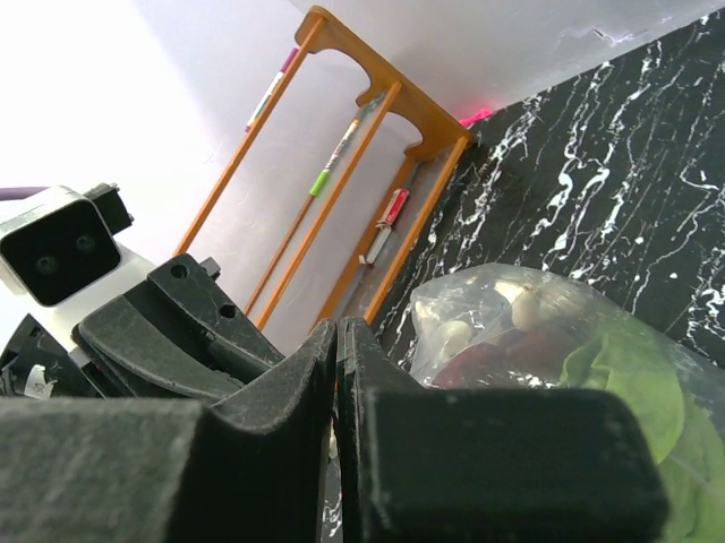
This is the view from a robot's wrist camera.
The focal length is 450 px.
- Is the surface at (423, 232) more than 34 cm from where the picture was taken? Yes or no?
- Yes
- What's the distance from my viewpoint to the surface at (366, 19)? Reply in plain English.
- The surface at (366, 19) is at a depth of 69.5 cm.
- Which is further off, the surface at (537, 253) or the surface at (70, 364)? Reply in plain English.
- Between the surface at (537, 253) and the surface at (70, 364), the object deeper in the scene is the surface at (537, 253).
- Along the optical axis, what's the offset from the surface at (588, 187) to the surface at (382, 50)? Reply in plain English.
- Relative to the surface at (588, 187), the surface at (382, 50) is further back by 29.9 cm.
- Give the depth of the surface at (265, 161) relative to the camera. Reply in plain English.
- The distance between the lens and the surface at (265, 161) is 75.0 cm.
